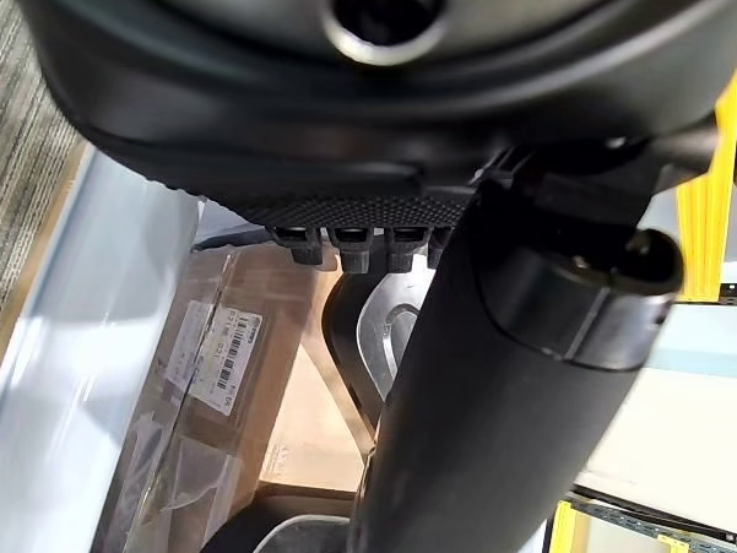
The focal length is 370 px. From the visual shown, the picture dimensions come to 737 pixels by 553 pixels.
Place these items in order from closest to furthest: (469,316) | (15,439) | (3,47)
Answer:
(469,316)
(15,439)
(3,47)

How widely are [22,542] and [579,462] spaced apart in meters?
0.232

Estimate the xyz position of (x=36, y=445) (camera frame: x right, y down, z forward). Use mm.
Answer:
(-148, 75, 166)

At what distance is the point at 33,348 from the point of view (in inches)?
6.53

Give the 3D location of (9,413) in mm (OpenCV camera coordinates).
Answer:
(-155, 59, 161)

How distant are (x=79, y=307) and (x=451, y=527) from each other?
180 millimetres

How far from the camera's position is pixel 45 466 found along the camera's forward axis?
0.168 metres

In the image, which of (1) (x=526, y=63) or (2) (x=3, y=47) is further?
(2) (x=3, y=47)

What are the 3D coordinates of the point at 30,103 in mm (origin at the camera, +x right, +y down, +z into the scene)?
(-602, -307, 698)

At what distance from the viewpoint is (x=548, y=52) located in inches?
1.69

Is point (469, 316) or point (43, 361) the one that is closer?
point (469, 316)

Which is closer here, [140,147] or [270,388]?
[140,147]

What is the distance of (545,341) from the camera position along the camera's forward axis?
61mm

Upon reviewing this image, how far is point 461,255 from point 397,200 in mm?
15

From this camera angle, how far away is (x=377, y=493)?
94 millimetres

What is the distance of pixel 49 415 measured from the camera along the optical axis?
16.9 centimetres

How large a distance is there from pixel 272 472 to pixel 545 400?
0.567ft

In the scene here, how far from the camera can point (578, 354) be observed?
0.060 meters

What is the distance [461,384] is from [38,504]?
210mm

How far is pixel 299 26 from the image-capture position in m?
0.044

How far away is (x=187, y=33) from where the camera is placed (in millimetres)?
45

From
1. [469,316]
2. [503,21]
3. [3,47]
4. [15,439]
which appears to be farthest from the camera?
[3,47]
